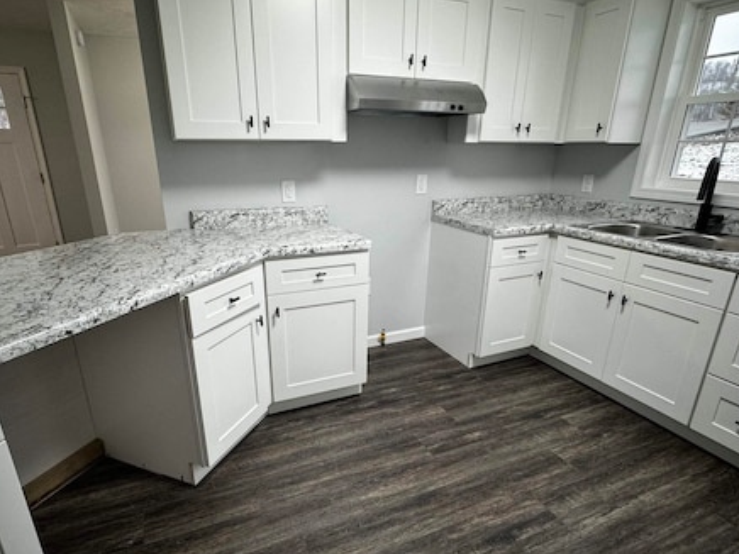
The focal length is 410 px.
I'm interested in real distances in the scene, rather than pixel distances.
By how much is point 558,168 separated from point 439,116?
1.10 m

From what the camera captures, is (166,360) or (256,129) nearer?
(166,360)

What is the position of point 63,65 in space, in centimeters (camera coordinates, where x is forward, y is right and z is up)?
(332, -246, 168)

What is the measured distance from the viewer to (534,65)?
2660 mm

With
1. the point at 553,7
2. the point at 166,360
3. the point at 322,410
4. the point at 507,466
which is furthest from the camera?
the point at 553,7

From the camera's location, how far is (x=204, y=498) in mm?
1589

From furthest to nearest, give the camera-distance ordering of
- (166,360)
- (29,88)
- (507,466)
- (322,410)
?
(29,88), (322,410), (507,466), (166,360)

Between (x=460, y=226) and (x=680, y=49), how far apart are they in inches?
60.9

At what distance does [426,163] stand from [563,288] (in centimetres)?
119

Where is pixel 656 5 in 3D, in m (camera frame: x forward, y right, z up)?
(2.52, 1.60, 1.50)

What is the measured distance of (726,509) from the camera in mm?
1648

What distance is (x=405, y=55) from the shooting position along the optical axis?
230 centimetres

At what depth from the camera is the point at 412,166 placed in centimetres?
281

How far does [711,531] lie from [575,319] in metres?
1.20

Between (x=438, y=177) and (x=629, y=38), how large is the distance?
125cm

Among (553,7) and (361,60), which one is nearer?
(361,60)

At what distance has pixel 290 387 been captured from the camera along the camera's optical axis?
2113 mm

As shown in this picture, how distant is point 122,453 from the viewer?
1733mm

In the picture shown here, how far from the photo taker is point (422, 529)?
4.90 ft

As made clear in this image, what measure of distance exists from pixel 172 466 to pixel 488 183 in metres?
2.66

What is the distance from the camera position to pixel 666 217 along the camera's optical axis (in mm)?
2597

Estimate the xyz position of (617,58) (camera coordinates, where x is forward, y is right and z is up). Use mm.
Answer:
(2532, 1405, 1228)

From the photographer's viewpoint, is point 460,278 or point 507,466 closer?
point 507,466
